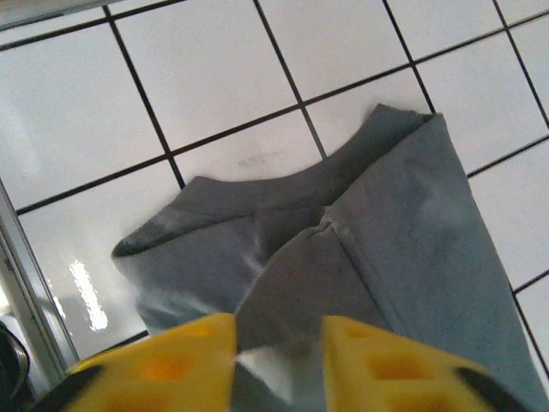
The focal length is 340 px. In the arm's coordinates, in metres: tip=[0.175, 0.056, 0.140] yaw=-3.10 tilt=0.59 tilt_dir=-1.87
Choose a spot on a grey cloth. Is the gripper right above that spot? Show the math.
Grey cloth: at (372, 236)
Spot straight below the gripper: (233, 279)
Offset right in the image ≈ 0.099 m
Offset up in the image ≈ 0.027 m
Image right, in the arm's axes = (cos(yaw), sin(yaw)) = (cos(-3.10), sin(-3.10)) = (-0.999, -0.042)
Image up, in the arm's axes = (-sin(yaw), cos(yaw)) = (0.042, -0.999)
Move = offset right · image right + offset up · image up = 0.099 · (-0.999, -0.042) + 0.027 · (0.042, -0.999) = (-0.098, -0.031) m
Target = tip + move = (0.175, 0.056) + (-0.098, -0.031) = (0.077, 0.025) m
Distance to move = √((-0.098)² + (-0.031)²) = 0.103 m
Lined up (within 0.02 m)? 0.103 ≥ 0.02, so no
